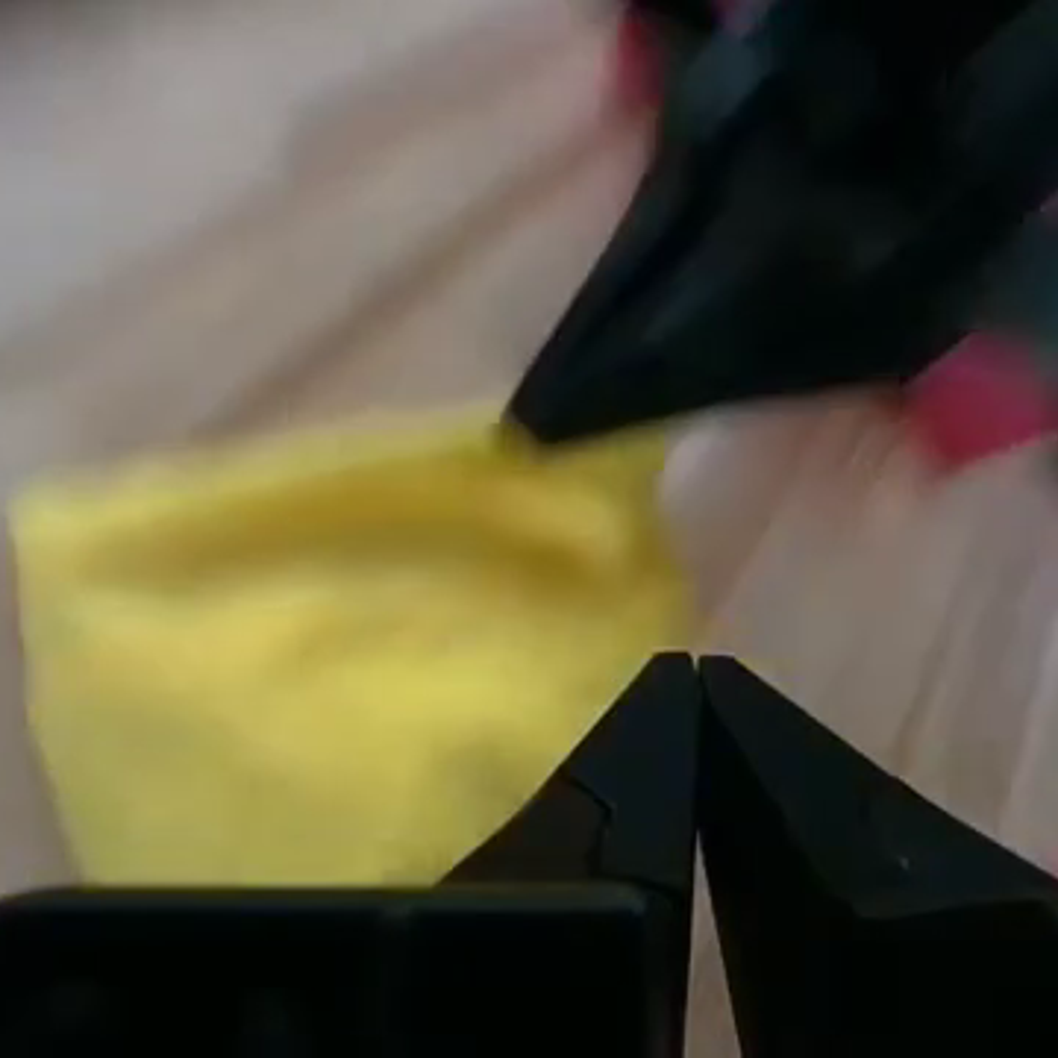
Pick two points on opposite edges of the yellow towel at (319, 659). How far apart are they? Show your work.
Physical size ~ 17.5 cm
Endpoints: (30, 685), (686, 628)
Size in pixels = sqrt((686 - 30)**2 + (685 - 628)**2) = 658 px
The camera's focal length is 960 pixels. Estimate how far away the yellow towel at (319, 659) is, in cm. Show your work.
Depth = focal length * physical size / size in pixels = 960 * 17.5 / 658 = 25.5 cm
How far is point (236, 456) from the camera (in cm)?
24.5
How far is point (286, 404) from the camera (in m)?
0.259
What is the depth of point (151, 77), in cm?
27.9
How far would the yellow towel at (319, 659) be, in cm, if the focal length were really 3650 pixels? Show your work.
Depth = focal length * physical size / size in pixels = 3650 * 17.5 / 658 = 97.1 cm
